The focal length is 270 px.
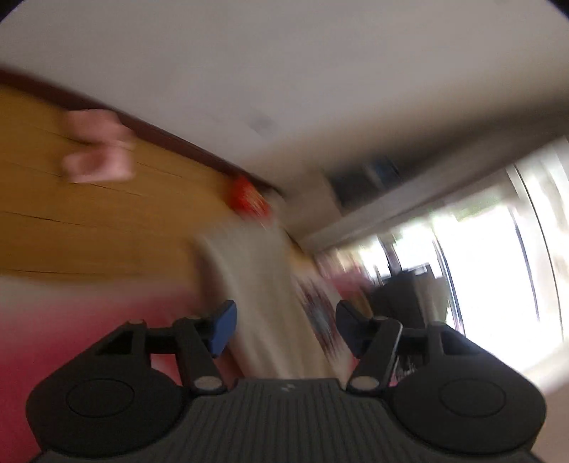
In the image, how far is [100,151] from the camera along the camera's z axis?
602 millimetres

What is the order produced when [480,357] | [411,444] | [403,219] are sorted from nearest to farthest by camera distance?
[411,444], [480,357], [403,219]

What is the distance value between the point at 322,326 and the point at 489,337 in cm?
357.3

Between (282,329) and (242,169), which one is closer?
(282,329)

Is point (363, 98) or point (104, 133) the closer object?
point (104, 133)

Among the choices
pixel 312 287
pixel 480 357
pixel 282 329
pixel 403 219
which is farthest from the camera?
pixel 403 219

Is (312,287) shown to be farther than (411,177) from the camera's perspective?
No

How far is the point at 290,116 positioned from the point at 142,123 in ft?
1.914

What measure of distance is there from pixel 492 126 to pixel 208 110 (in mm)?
1799

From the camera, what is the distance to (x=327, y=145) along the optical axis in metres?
1.286

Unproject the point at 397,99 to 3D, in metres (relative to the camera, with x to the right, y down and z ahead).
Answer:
(0.516, -0.677, 1.037)

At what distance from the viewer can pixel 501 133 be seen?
1.225 metres

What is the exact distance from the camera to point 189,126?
34.38 inches

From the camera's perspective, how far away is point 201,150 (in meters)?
1.023

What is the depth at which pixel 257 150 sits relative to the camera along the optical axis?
1165 mm

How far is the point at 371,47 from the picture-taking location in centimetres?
73.0

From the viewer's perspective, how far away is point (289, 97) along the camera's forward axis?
2.963 feet

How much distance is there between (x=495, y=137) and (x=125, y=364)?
1.991m

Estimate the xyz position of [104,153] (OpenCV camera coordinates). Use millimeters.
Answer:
(-530, -265, 607)

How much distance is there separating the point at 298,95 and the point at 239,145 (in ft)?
1.124

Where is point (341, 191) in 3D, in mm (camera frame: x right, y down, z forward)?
(324, -313, 1532)

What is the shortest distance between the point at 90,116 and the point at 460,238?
3656mm

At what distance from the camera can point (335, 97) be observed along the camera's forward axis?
3.165 ft
